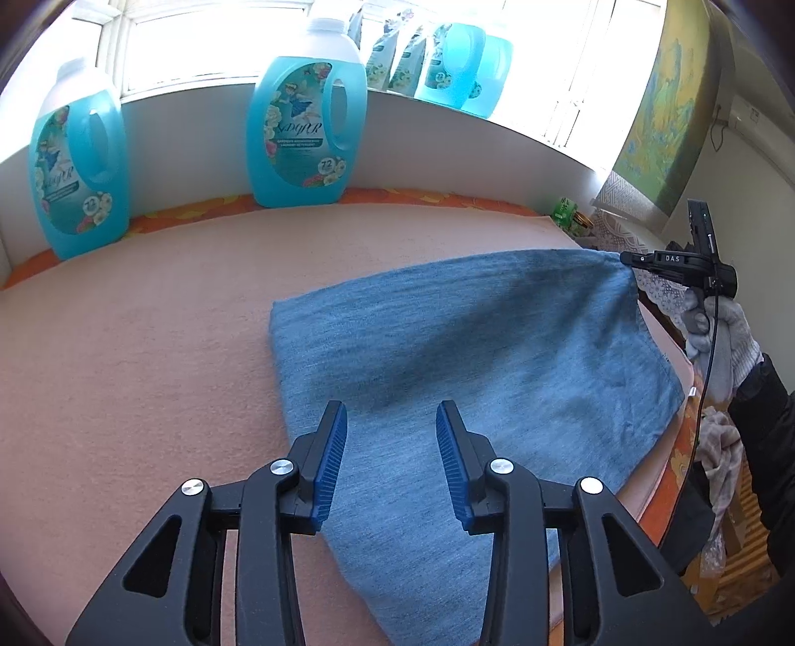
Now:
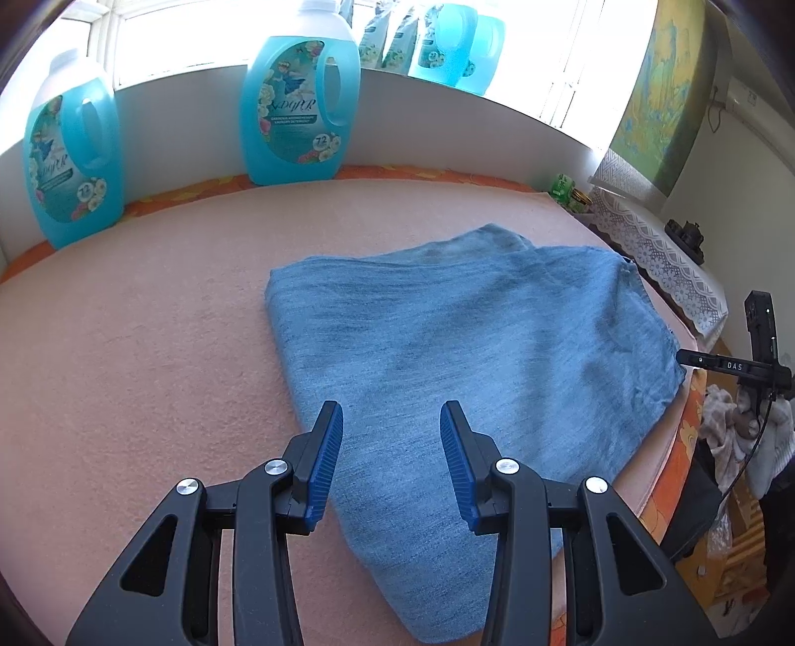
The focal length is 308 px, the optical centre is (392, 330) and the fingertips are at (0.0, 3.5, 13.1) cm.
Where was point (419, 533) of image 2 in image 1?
[403, 567]
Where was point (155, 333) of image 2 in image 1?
[160, 359]
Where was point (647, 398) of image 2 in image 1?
[638, 431]
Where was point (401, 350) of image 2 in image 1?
[394, 381]
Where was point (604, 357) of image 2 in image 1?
[595, 394]
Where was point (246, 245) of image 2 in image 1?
[250, 272]
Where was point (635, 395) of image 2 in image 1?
[625, 429]
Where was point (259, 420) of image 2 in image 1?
[263, 453]
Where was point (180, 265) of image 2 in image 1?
[185, 289]
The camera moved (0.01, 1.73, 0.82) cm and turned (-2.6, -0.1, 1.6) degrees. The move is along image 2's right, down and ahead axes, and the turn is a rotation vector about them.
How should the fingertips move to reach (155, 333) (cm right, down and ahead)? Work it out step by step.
In image 1: (160, 359)
Lens distortion: too large to triangulate
Estimated depth ≈ 18.0 cm
Right of the camera ≈ -17.8 cm
Down from the camera ≈ 0.2 cm
From the fingertips = (right, down, depth) - fingertips = (-17.8, 0.2, 18.0) - (0.0, 3.5, 13.1) = (-17.8, -3.3, 4.9) cm
If I closed now, would that point be between the fingertips? no
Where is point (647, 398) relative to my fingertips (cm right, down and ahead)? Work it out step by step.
In image 1: (638, 431)
Lens distortion: too large to triangulate
Estimated depth ≈ 21.1 cm
Right of the camera ≈ 24.3 cm
Down from the camera ≈ 6.4 cm
From the fingertips = (right, down, depth) - fingertips = (24.3, 6.4, 21.1) - (0.0, 3.5, 13.1) = (24.3, 2.9, 8.0) cm
If I closed now, would that point be between the fingertips? no
